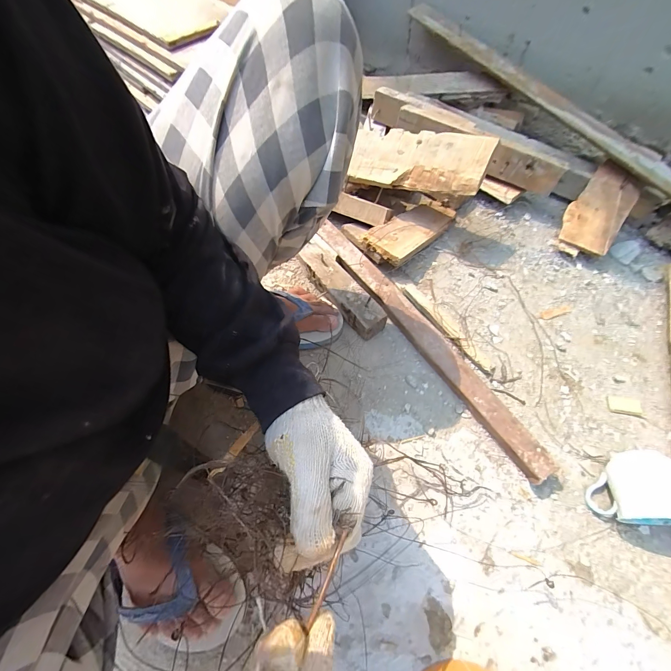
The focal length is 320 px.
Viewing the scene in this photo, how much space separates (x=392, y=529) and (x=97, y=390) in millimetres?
379

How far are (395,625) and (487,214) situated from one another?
2.215 feet

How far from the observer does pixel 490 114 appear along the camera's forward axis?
0.652 metres

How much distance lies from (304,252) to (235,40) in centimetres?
33.2

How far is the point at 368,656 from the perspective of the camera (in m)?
0.349

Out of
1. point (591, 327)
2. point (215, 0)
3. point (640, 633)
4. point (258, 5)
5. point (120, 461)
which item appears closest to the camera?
point (120, 461)

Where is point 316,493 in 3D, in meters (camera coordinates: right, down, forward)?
(-0.012, 0.103, 0.208)

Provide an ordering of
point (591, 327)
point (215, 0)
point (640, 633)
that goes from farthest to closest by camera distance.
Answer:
point (215, 0), point (591, 327), point (640, 633)

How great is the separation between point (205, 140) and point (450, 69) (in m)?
0.683

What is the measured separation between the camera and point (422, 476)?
430 millimetres

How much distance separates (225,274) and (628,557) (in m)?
0.557

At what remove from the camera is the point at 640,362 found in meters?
0.485

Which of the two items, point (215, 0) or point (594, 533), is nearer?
point (594, 533)

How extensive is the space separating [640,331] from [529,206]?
0.977ft

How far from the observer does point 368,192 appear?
25.37 inches

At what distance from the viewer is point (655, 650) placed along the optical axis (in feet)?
1.113

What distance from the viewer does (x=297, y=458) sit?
0.712 feet

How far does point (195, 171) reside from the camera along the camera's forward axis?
27.5 cm

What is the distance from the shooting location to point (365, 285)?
21.26 inches

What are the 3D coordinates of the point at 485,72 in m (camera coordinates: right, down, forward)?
(0.287, -0.504, 0.610)

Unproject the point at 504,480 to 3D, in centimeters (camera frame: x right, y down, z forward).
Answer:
(22.6, 19.4, 42.4)

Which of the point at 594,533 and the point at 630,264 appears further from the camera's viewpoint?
the point at 630,264

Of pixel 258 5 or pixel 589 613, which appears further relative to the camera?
pixel 589 613
